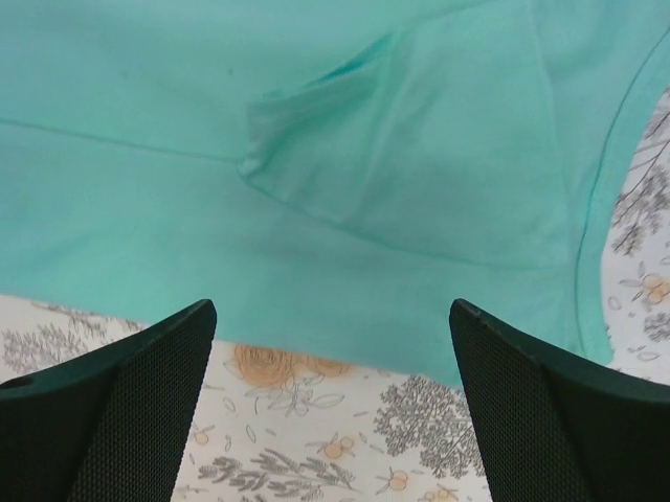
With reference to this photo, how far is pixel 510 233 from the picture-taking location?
9.05 inches

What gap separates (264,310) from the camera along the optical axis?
0.253 metres

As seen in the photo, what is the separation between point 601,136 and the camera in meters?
0.216

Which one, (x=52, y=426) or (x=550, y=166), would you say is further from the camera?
(x=550, y=166)

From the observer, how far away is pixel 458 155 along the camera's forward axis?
22.5cm

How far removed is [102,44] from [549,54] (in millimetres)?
245

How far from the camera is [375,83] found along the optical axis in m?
0.221

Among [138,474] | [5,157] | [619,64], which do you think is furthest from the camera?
[5,157]

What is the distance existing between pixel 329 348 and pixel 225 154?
0.131m

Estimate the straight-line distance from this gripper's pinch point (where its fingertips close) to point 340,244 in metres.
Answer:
0.095

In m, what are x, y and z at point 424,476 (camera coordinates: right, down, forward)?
(0.058, 0.143, 0.264)

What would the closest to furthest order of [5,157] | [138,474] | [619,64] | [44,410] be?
[44,410], [138,474], [619,64], [5,157]

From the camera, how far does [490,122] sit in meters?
0.220

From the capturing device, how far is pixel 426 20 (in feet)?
0.700

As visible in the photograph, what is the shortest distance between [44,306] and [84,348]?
3.7 cm

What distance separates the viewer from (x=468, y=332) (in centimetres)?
12.8

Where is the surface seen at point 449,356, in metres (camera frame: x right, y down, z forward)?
(0.069, 0.061, 0.247)

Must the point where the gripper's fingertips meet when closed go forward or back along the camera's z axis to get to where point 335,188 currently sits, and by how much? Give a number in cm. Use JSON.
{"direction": "forward", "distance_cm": 8.5}

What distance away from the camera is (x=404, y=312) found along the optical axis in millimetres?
244

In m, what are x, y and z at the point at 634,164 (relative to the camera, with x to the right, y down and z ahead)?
(0.160, -0.049, 0.217)

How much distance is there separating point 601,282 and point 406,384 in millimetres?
126

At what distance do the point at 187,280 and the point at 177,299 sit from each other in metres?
0.015

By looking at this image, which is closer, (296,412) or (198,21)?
(198,21)

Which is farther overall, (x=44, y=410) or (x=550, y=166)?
(x=550, y=166)

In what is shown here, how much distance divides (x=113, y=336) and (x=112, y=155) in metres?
0.116

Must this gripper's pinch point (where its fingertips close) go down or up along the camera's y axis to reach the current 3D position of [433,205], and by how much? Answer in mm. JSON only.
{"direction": "up", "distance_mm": 47}

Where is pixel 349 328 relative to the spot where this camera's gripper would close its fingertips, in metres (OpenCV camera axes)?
(0.010, 0.025, 0.101)
